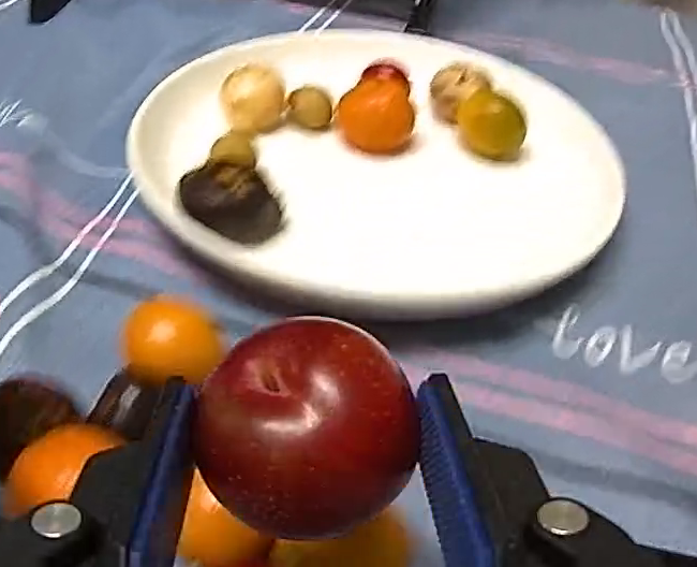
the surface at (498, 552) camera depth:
75 millimeters
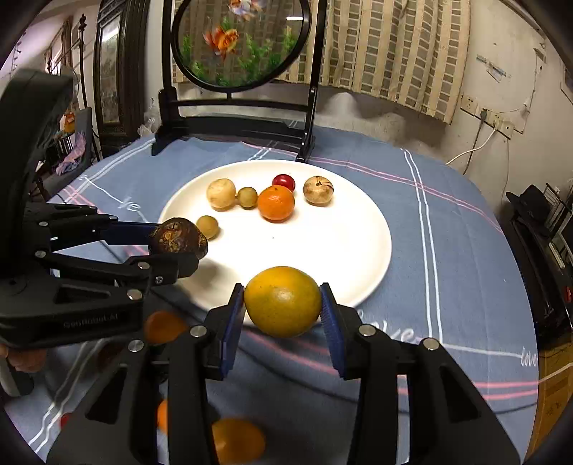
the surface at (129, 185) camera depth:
321 millimeters
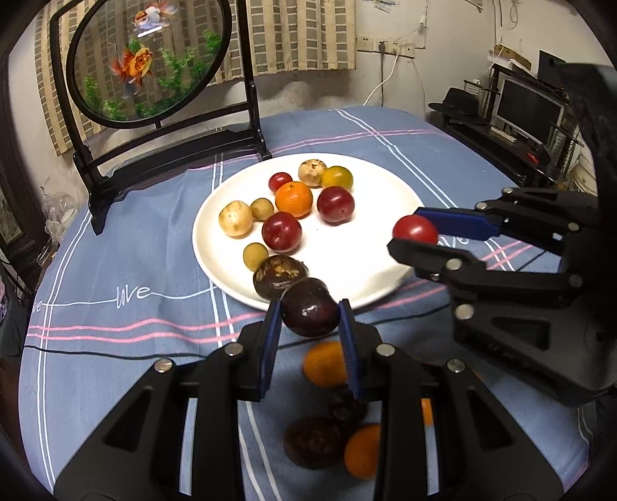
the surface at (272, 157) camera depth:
389 millimeters
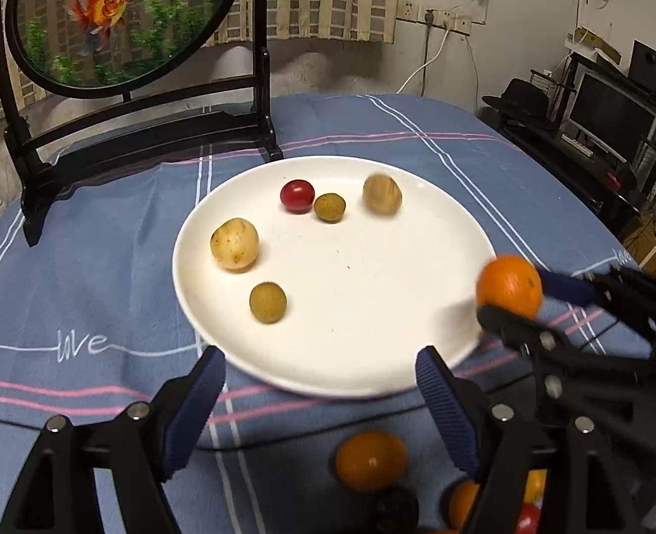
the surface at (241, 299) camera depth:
218 millimeters
